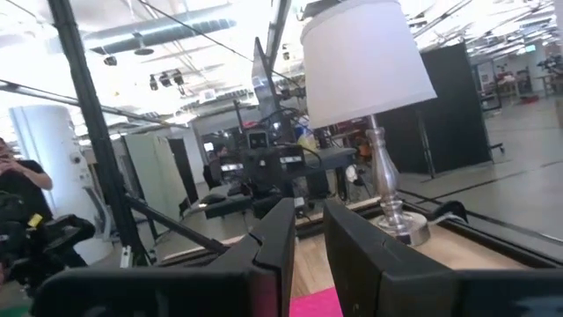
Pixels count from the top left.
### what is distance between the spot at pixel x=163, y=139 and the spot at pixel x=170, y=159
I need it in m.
roughly 0.330 m

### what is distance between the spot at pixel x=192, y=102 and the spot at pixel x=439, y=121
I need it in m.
roughly 3.870 m

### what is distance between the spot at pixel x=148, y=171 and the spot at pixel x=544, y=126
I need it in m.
roughly 6.030 m

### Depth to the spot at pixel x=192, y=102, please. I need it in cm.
It's 493.5 cm away.

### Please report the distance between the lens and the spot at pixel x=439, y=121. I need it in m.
Maybe 3.926 m.

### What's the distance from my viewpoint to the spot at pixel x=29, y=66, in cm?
About 337.0 cm.

